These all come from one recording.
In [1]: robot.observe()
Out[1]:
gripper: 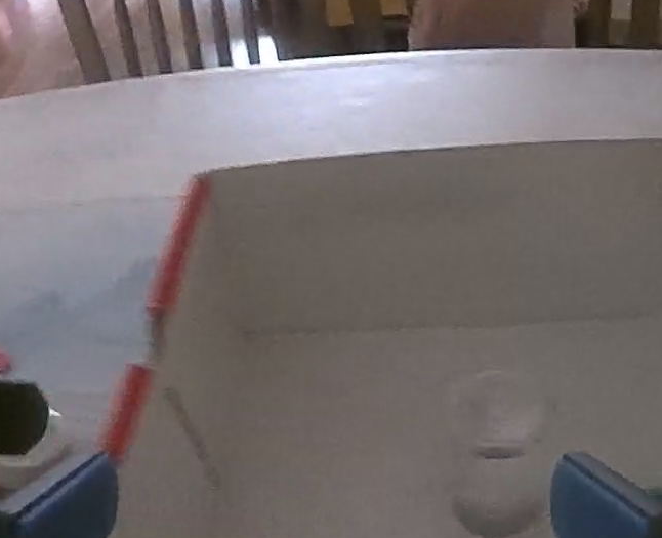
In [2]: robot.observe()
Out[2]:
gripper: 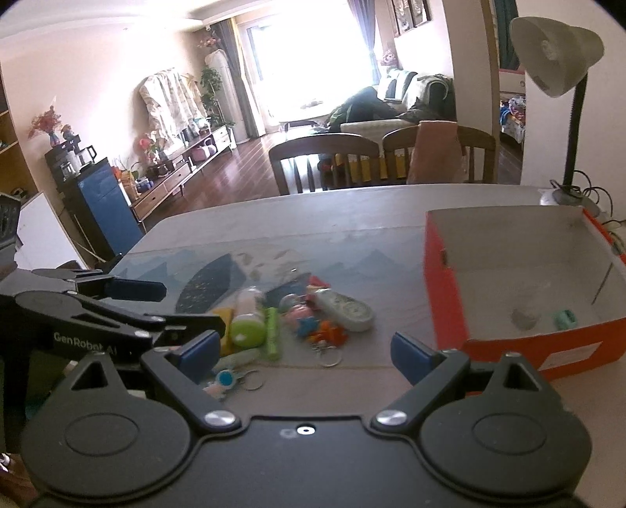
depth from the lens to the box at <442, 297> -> 29.1 cm
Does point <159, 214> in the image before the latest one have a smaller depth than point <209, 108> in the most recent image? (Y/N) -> Y
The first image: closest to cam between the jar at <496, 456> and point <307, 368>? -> the jar at <496, 456>
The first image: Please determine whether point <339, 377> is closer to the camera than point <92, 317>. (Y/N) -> Y
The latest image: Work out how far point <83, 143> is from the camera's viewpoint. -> 191.4 cm
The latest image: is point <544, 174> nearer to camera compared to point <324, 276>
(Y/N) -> N
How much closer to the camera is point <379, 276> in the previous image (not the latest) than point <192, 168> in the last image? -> 288.1 cm
